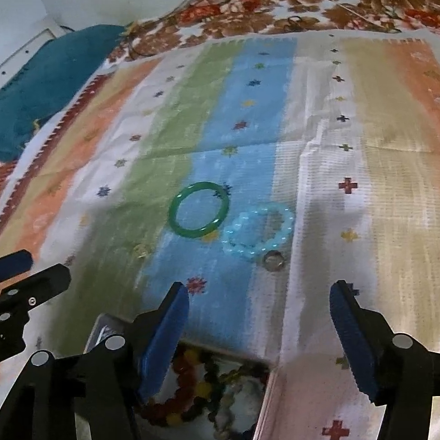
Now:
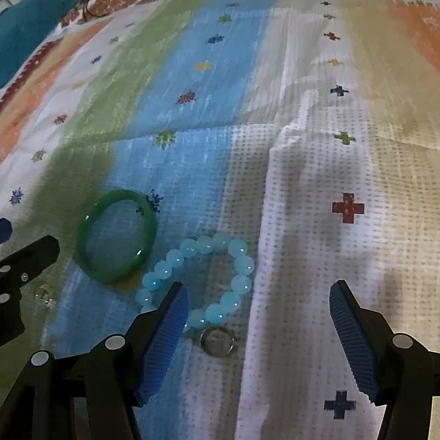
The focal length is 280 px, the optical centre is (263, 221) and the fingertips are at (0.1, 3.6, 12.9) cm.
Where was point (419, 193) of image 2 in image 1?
[393, 176]
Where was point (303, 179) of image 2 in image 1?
[321, 171]
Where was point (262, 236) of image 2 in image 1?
[298, 203]
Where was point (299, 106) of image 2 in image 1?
[317, 129]
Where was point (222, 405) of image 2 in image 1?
[275, 302]
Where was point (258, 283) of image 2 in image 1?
[296, 227]
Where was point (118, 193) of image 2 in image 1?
[199, 184]
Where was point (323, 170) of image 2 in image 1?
[332, 166]
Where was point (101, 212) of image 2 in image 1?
[186, 197]
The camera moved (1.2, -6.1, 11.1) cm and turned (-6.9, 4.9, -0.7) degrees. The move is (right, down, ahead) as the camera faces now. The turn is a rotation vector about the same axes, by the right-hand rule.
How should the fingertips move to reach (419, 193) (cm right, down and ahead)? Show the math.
Same point in image 1: (393, 176)
Lens distortion: large, but it mostly cancels out here
Corrected for the turn = (393, 176) rotated by (6.9, -4.9, 0.7) degrees = (369, 144)
Parallax in x = 369 - 419 = -50 px
Pixels from centre = 369 - 263 = 106 px
Depth = (focal length * move right - pixels from centre * move ahead) / parallax = (280 * 1.2 - 106 * 11.1) / (-50) = (336 - 1176.6) / (-50) = -840.6 / (-50) = 16.8 cm
Right of the camera: about 10.6 cm
Down from the camera: about -1.9 cm
From the fingertips = (right, down, depth) - fingertips = (10.6, -1.9, 16.8) - (0.1, 3.6, 12.9) = (10.5, -5.5, 3.9) cm
Between the fingers? no
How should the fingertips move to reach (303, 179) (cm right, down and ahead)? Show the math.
Same point in image 1: (321, 171)
Lens distortion: small
Corrected for the turn = (321, 171) rotated by (6.9, -4.9, 0.7) degrees = (299, 137)
Parallax in y = 137 - 179 = -42 px
Pixels from centre = 137 - 221 = -84 px
Depth = (focal length * move down - pixels from centre * move ahead) / parallax = (280 * (-6.1) - (-84) * 11.1) / (-42) = (-1708 - (-932.4)) / (-42) = -775.6 / (-42) = 18.5 cm
Right of the camera = (x - centre x) * depth / focal length = (303 - 263) * 18.5 / 280 = 2.6 cm
Down from the camera = (y - centre y) * depth / focal length = (179 - 221) * 18.5 / 280 = -2.8 cm
From the fingertips = (right, down, depth) - fingertips = (2.6, -2.8, 18.5) - (0.1, 3.6, 12.9) = (2.5, -6.4, 5.6) cm
Between the fingers? no
